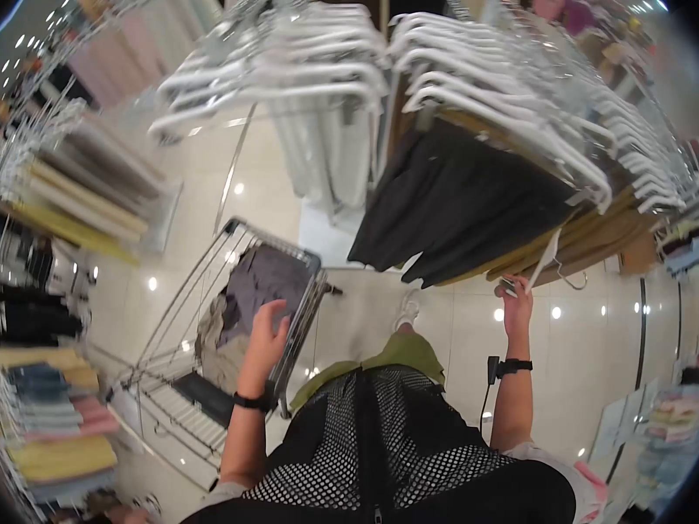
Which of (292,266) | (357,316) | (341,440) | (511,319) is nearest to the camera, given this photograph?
(341,440)

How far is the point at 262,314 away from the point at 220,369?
0.551 m

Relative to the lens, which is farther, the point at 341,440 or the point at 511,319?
the point at 511,319

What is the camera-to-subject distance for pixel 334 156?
104.8 centimetres

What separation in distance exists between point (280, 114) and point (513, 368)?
1.010 metres

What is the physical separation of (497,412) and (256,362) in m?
0.516

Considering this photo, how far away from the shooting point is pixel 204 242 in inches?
64.41

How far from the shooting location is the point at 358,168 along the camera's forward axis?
3.681ft

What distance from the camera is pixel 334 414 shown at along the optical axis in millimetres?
361

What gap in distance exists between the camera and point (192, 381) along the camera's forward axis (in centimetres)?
79.9

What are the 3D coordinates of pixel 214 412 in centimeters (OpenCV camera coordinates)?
(-46.1, 52.4, 74.1)

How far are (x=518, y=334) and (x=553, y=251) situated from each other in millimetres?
218

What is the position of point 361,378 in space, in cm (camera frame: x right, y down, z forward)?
(2.2, 20.6, 44.4)

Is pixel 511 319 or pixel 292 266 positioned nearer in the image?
pixel 511 319

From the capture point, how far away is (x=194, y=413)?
0.682 metres

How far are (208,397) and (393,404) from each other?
76.3 cm

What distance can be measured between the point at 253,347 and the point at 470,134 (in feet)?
1.703

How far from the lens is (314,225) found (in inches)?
61.36

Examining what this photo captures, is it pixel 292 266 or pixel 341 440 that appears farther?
pixel 292 266

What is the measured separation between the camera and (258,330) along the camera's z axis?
1.597 feet

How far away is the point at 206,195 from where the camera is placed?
169.4 centimetres

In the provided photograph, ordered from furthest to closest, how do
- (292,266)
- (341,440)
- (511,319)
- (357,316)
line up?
1. (357,316)
2. (292,266)
3. (511,319)
4. (341,440)

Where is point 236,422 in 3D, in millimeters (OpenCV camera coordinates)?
(-201, 294, 395)
